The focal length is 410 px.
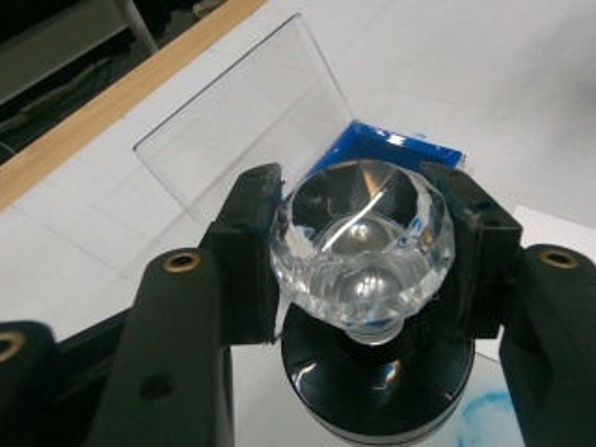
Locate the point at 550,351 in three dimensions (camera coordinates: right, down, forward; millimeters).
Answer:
(40, 20, 61)

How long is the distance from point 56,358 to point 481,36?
1.341ft

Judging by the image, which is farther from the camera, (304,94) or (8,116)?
(8,116)

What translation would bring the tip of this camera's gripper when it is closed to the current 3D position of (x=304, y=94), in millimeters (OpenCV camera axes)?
(-9, -83, 166)

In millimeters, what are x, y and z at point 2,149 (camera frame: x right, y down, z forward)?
(-1105, -276, 1602)

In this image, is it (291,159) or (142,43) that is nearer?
(291,159)

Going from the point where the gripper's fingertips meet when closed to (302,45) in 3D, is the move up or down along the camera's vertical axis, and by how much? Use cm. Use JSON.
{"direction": "up", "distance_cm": 11.1}

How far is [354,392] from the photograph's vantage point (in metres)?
0.09

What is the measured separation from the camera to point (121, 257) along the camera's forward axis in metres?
0.29

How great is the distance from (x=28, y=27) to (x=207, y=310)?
1.80 m

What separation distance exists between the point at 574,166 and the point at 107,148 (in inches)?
14.62

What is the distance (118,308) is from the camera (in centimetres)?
26.1

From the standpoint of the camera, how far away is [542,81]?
0.30 m

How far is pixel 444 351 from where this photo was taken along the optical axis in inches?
3.72

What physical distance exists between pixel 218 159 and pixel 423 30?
10.55 inches

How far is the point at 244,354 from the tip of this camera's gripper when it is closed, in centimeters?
14.4

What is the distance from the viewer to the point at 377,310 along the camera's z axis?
8.0 centimetres

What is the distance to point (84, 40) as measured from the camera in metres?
1.62

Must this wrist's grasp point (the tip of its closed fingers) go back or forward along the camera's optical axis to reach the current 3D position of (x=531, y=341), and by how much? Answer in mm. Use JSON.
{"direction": "back", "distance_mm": 36}

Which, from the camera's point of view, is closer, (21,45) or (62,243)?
(62,243)

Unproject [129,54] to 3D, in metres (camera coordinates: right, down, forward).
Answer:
(-0.735, -0.739, 1.828)

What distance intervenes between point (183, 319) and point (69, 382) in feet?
0.07

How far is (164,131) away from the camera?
0.693ft

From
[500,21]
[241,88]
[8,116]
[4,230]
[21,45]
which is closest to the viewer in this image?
[241,88]

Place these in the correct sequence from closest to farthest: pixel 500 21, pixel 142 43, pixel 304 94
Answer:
pixel 304 94
pixel 500 21
pixel 142 43

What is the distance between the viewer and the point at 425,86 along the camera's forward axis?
33.2 centimetres
